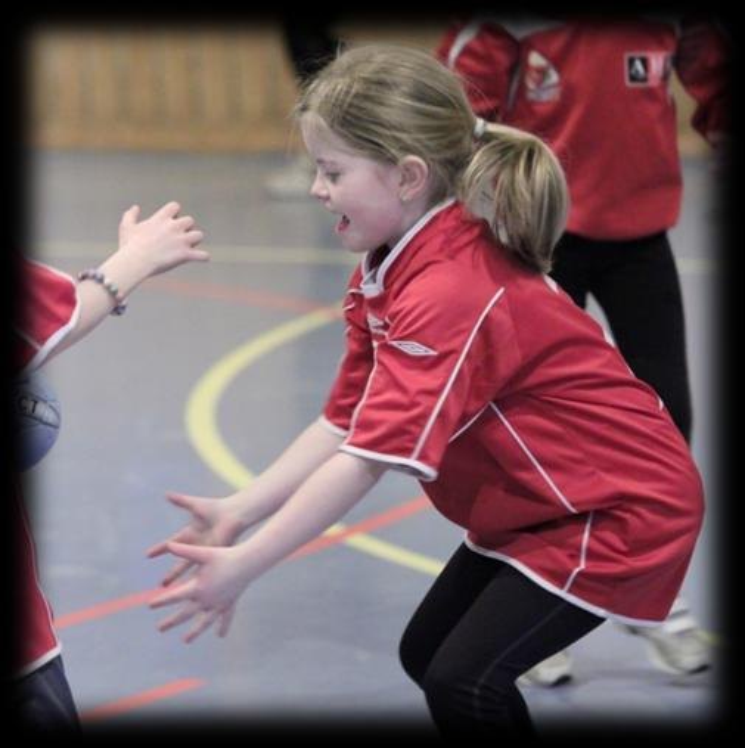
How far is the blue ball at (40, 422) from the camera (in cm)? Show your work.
Edge pixels: (36, 372), (36, 465)
Physical size ~ 12.0 cm
Size in pixels = 465 - 372 = 93 px
Focal length ~ 3150 px
Distance = focal length * physical size / size in pixels = 3150 * 12.0 / 93 = 406.5 cm
